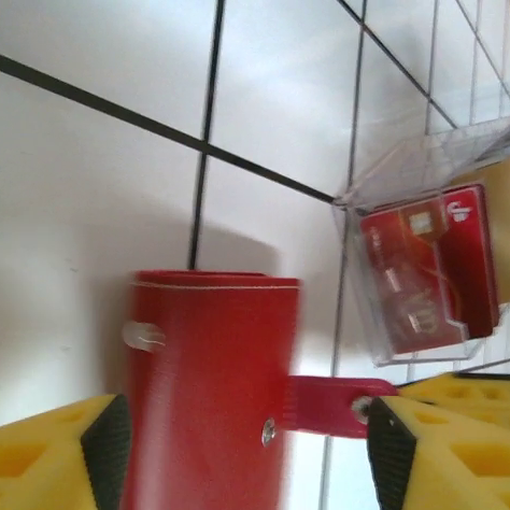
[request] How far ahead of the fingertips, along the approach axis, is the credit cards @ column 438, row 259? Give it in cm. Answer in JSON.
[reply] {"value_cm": 12.1}
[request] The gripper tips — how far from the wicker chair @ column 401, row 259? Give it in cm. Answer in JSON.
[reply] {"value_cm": null}
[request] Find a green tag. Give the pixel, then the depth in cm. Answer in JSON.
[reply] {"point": null, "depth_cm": null}
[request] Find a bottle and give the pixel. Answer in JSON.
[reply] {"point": null}
